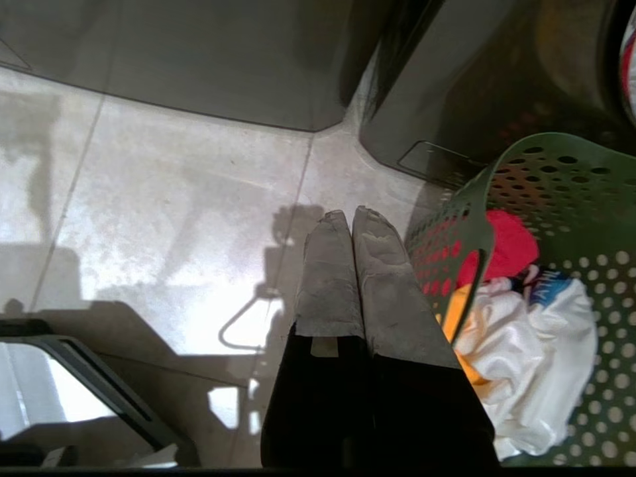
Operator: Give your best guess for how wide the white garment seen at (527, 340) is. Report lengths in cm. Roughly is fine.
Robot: I'd put it at 14 cm.
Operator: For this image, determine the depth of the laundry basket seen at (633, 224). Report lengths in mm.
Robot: Estimated at 510 mm.
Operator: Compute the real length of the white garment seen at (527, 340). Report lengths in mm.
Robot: 212 mm or so.
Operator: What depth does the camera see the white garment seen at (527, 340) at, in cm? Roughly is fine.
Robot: It's roughly 54 cm from the lens.
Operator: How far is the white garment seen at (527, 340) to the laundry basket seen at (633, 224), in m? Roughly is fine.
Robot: Close to 0.19 m.
